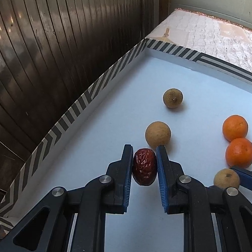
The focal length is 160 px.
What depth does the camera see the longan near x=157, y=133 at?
0.145 m
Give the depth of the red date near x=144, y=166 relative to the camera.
0.104 m
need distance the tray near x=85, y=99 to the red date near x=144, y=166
0.107 m
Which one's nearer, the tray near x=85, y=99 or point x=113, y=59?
the tray near x=85, y=99
